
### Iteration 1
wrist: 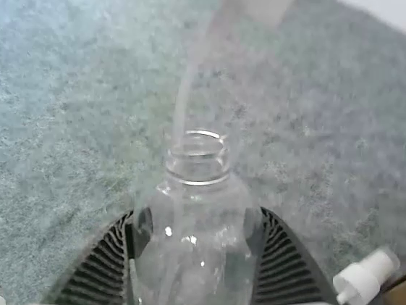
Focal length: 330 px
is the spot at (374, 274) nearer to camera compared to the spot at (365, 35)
yes

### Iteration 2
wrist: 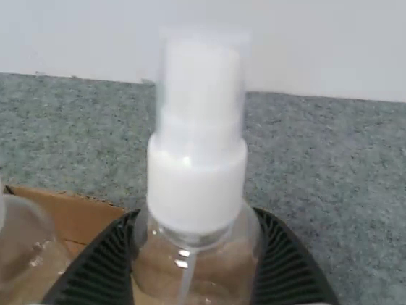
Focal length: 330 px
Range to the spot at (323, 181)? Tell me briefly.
I'd say 0.250 m.
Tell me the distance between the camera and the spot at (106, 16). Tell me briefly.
Its depth is about 0.282 m.
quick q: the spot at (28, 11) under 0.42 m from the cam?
yes

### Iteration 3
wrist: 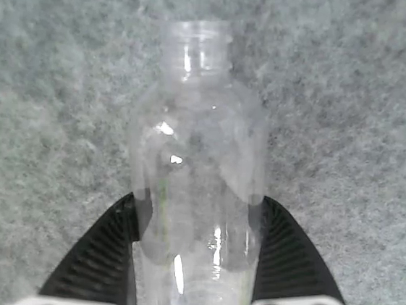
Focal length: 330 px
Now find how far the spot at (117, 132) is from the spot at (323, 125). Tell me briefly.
I'd say 0.076 m.

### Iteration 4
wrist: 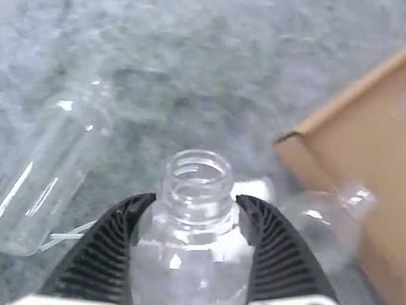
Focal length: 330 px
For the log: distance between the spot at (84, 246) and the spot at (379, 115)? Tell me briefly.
Roughly 0.247 m.
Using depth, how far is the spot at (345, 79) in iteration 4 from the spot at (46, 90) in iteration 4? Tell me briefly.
It's about 0.218 m.
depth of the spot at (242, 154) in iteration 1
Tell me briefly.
The depth is 0.269 m.
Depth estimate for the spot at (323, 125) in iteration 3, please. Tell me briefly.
It's 0.119 m away.
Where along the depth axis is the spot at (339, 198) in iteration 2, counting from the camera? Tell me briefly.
Its depth is about 0.240 m.
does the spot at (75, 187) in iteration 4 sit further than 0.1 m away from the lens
yes
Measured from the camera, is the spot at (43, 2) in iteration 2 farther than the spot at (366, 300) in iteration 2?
yes
